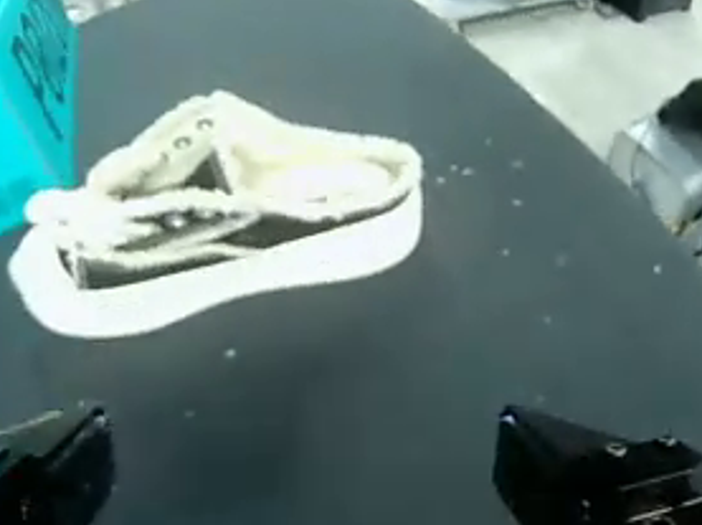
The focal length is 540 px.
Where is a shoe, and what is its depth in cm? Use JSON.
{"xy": [231, 201], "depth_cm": 24.8}
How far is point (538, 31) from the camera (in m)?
1.79
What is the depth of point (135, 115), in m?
0.49
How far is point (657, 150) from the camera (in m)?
0.90
